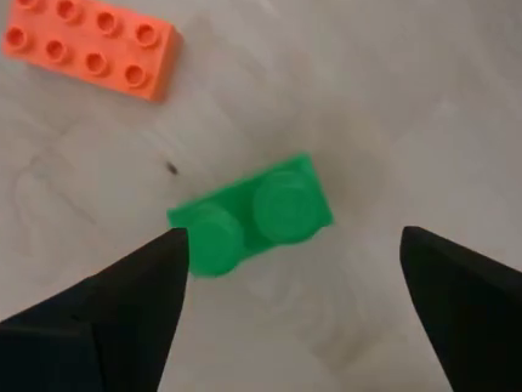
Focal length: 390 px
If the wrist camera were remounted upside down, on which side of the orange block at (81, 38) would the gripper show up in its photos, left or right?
left
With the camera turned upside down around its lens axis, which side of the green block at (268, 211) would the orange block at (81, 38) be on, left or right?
right
